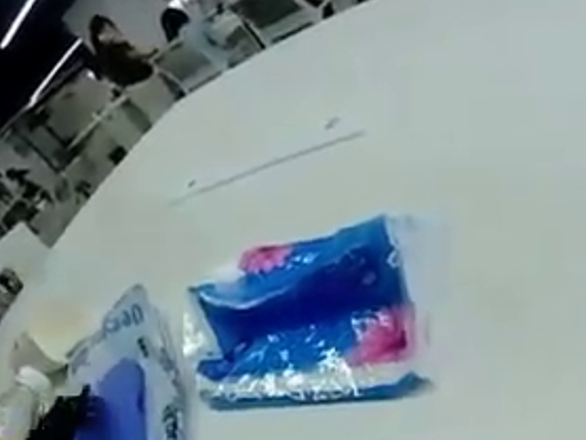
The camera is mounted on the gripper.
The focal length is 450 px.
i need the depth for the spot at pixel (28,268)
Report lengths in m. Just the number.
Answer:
2.031
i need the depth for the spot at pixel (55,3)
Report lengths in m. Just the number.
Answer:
4.587
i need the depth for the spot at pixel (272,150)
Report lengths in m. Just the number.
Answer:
0.466
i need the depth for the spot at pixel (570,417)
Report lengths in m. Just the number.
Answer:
0.123
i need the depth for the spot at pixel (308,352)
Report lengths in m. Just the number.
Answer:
0.211
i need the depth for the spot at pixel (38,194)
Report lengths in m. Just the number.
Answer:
4.674
